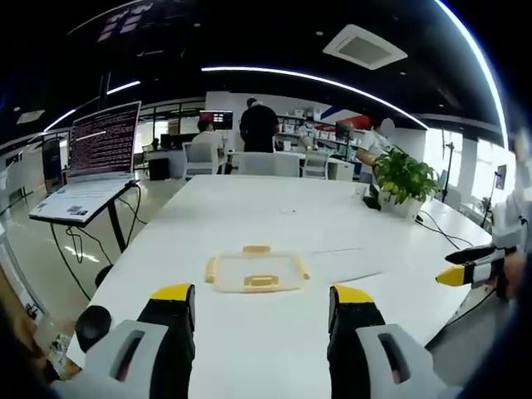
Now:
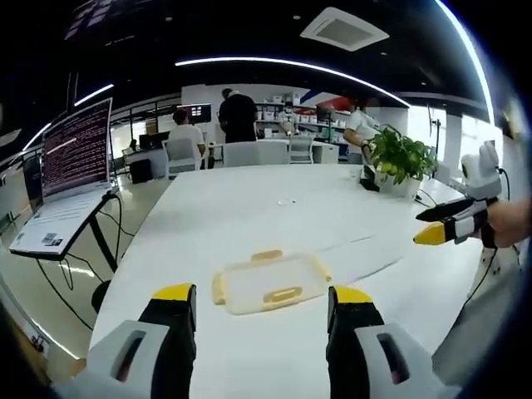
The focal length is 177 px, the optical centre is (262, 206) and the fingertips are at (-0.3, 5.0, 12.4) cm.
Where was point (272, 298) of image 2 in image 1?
[251, 282]
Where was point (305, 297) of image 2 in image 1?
[283, 287]
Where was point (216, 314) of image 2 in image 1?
[204, 289]
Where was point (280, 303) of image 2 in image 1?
[259, 288]
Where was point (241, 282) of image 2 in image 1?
[230, 268]
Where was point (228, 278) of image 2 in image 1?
[220, 263]
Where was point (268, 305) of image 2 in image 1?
[247, 288]
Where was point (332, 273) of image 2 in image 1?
[312, 273]
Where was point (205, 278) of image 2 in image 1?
[202, 263]
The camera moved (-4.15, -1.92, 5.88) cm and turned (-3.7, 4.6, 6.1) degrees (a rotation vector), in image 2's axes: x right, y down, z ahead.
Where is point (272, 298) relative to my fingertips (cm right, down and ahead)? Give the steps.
In image 1: (251, 282)
Lens distortion: too large to triangulate
Depth by eye ~ 23.1 cm
Right of the camera ~ 1.4 cm
Down from the camera ~ 13.4 cm
From the fingertips = (right, down, depth) - fingertips = (1.4, 13.4, 23.1) - (-0.3, 5.0, 12.4) = (1.7, 8.4, 10.7) cm
If I closed now, would that point be between the fingertips? no
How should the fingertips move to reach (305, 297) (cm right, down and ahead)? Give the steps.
In image 1: (283, 287)
Lens distortion: too large to triangulate
Depth by eye ~ 25.5 cm
Right of the camera ~ 7.0 cm
Down from the camera ~ 14.9 cm
From the fingertips = (right, down, depth) - fingertips = (7.0, 14.9, 25.5) - (-0.3, 5.0, 12.4) = (7.3, 9.9, 13.1) cm
If I closed now, would that point be between the fingertips? no
